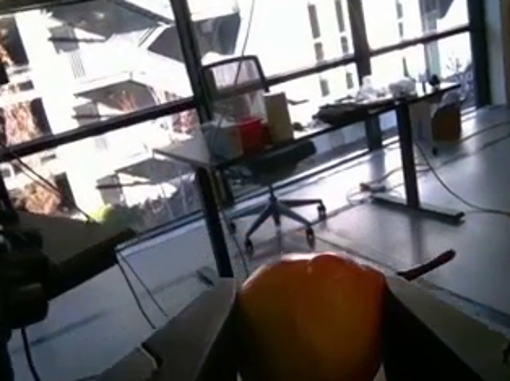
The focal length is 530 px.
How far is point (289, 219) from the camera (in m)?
3.560
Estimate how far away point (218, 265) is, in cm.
275.2
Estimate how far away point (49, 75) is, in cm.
331.8
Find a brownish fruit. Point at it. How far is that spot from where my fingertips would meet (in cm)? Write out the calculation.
Where the fingertips would meet: pixel (316, 294), depth ~ 10.9 cm
Brownish fruit: pixel (314, 294), depth ~ 8.9 cm
Forward = object depth - fingertip depth = 8.9 - 10.9 = -2.0 cm
Right of the fingertips ~ -0.2 cm
Down from the fingertips ~ -0.3 cm
Distance = sqrt(forward**2 + right**2 + down**2) = sqrt((-2.0)**2 + (-0.2)**2 + (-0.3)**2) = 2.0 cm
